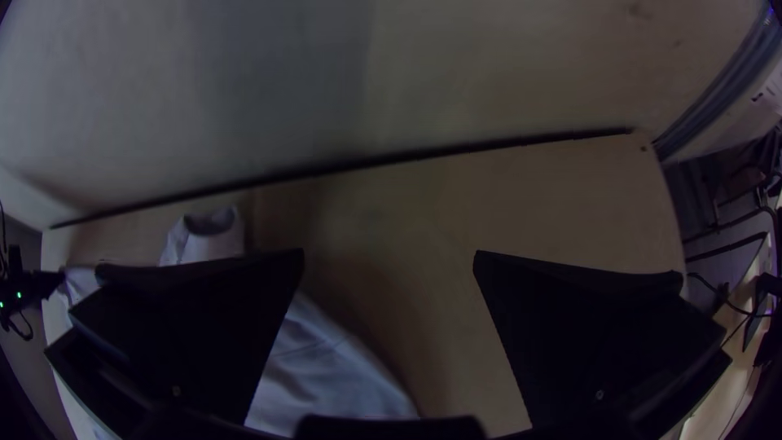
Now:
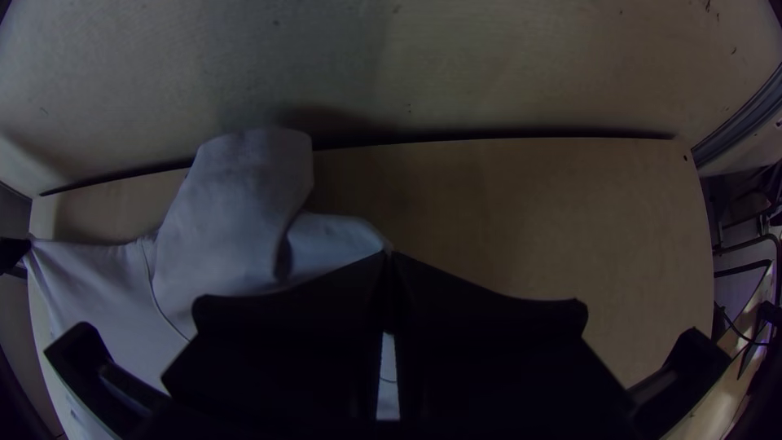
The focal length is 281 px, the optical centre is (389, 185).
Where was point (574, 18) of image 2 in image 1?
[496, 51]
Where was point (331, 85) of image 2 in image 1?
[307, 127]
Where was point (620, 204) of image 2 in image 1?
[569, 200]
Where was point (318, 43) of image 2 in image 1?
[293, 99]
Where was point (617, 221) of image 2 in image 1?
[566, 215]
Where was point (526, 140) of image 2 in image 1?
[475, 154]
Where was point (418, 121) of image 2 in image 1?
[381, 147]
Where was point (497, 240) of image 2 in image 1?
[451, 240]
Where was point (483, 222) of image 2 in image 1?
[438, 226]
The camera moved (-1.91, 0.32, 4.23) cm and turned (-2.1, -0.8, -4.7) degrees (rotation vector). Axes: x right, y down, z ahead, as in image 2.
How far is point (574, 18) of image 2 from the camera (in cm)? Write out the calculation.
Match in image 1: (496, 51)
Lens distortion: too large to triangulate
Depth by eye ≈ 9.4 cm
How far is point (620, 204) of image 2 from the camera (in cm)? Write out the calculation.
Match in image 1: (569, 200)
Lens distortion: too large to triangulate
Depth by eye ≈ 15.2 cm
